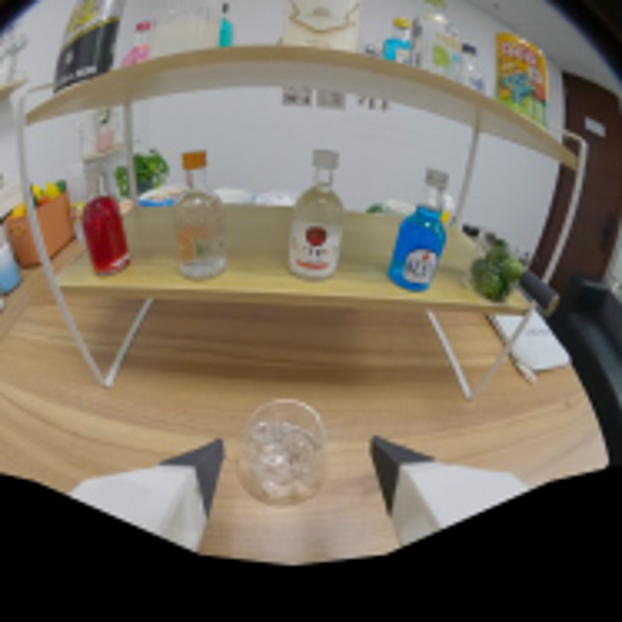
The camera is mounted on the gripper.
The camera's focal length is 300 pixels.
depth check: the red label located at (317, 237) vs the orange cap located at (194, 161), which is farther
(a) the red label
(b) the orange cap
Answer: (a) the red label
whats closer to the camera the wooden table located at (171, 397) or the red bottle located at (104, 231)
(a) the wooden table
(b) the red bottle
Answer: (b) the red bottle
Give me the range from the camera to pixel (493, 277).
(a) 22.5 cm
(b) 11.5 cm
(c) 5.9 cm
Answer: (a) 22.5 cm
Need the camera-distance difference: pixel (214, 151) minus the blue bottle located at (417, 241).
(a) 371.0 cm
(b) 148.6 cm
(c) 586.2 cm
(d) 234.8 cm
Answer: (b) 148.6 cm
